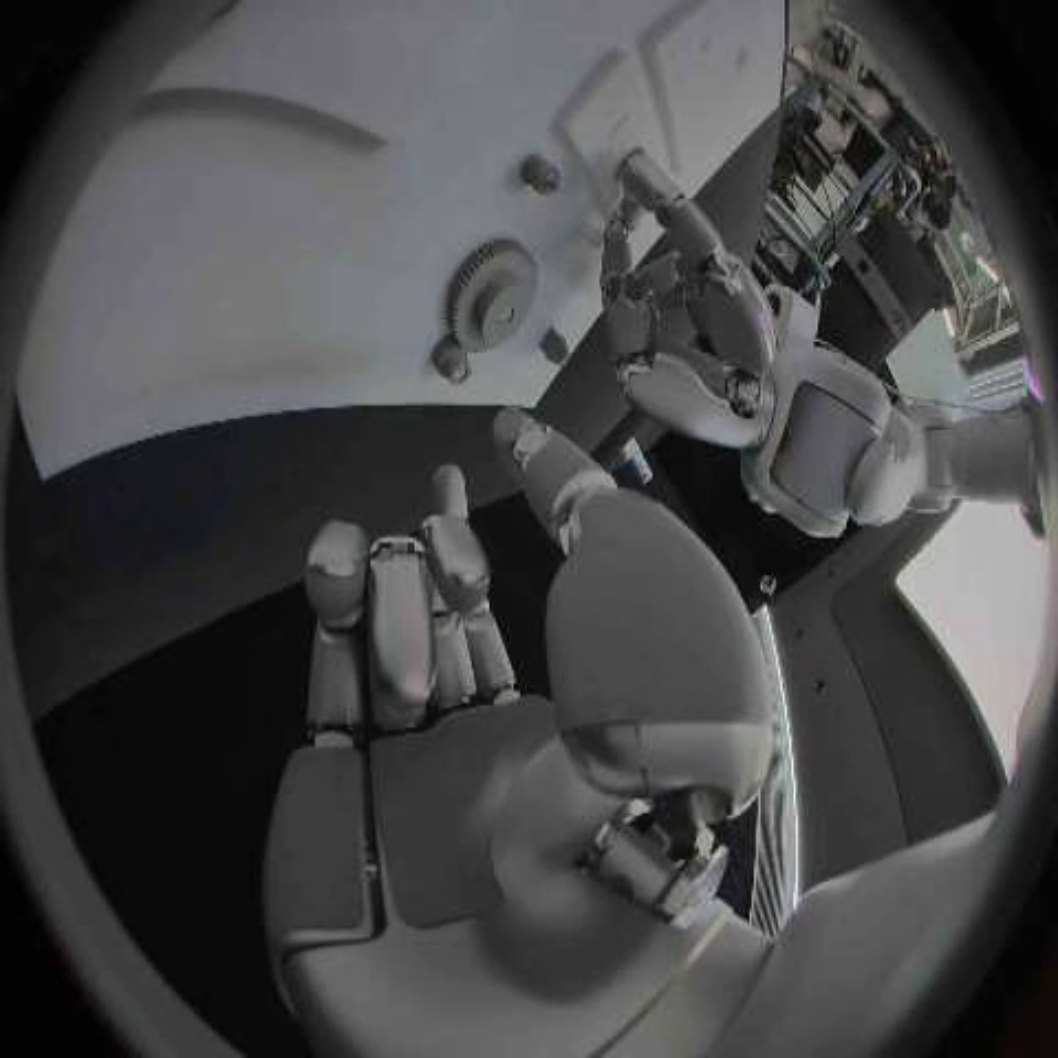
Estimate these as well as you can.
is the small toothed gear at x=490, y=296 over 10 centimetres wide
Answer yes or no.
No.
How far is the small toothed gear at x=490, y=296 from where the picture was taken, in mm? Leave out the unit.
141
